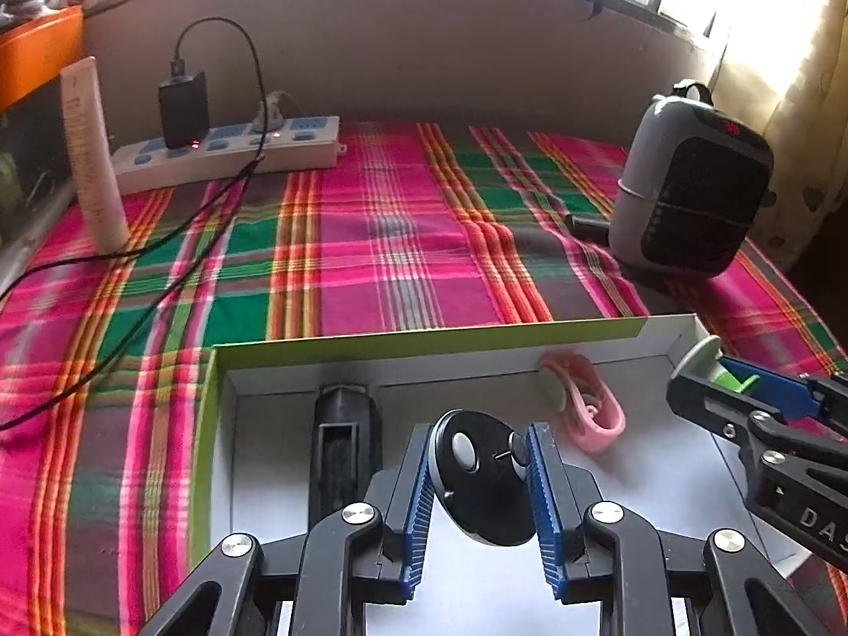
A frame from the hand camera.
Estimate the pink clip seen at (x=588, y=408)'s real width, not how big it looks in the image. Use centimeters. about 2.6 cm
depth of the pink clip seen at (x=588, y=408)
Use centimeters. about 17.4 cm
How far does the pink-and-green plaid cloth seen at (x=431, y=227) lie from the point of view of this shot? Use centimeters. about 27.2 cm
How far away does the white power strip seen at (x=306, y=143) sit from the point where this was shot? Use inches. about 11.7 in
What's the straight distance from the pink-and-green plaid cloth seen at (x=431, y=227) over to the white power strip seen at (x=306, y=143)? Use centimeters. about 14.6 cm
